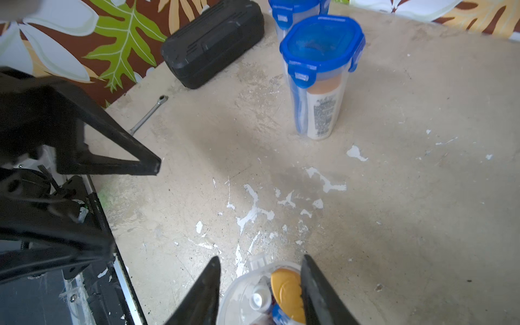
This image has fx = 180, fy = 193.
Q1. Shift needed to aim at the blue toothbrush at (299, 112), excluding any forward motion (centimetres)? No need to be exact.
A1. 6 to the right / 3 up

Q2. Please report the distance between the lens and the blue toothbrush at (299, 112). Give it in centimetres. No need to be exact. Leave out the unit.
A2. 27

